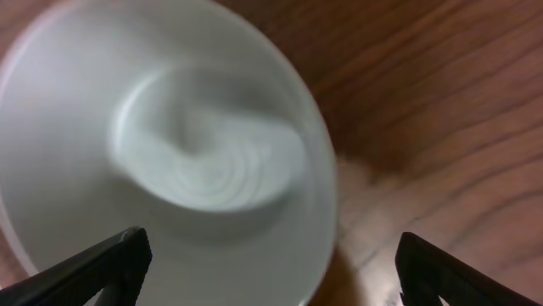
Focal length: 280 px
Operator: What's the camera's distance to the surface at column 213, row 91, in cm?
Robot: The camera is 11.6 cm from the surface at column 213, row 91.
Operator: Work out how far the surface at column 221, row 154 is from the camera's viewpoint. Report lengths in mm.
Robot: Looks like 123 mm.
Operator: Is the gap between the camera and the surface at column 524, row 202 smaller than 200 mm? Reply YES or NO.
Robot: YES
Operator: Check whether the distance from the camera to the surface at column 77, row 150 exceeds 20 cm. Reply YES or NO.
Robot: NO
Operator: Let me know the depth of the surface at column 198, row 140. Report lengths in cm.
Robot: 12.4 cm.
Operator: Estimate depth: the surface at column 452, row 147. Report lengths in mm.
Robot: Somewhere near 106 mm.
